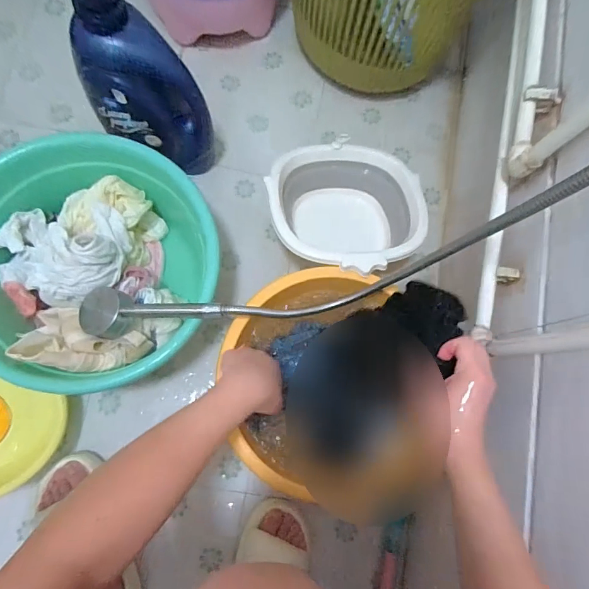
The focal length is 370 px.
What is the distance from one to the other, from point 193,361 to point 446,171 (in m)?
0.649

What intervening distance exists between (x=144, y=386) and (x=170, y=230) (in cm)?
29.0

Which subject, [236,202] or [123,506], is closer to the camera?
[123,506]

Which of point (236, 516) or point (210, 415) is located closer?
point (210, 415)

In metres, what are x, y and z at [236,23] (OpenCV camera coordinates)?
(-0.117, -0.535, 0.816)

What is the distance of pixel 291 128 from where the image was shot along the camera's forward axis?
81.8 cm

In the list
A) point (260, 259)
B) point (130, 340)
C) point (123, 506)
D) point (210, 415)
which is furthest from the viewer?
point (260, 259)

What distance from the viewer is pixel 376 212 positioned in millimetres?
737

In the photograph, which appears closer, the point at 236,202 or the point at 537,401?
the point at 537,401

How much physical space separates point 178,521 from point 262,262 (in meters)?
0.489

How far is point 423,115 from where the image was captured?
84.4 cm

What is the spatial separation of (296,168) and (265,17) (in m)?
0.367

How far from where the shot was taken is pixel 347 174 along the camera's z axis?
28.77 inches

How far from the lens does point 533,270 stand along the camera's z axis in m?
0.481

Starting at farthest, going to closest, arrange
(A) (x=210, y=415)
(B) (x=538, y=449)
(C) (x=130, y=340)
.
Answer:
1. (C) (x=130, y=340)
2. (B) (x=538, y=449)
3. (A) (x=210, y=415)

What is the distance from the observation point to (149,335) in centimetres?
61.9

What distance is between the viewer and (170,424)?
0.330 meters

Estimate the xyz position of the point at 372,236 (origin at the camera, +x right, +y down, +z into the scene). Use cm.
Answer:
(14.9, -10.7, 73.4)

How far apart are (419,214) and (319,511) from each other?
21.73 inches

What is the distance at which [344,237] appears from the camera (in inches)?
29.05

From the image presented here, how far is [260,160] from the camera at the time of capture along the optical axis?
798 millimetres

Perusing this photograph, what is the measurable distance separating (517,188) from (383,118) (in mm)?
372

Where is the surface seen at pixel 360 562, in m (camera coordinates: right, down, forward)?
(0.115, 0.469, 0.598)
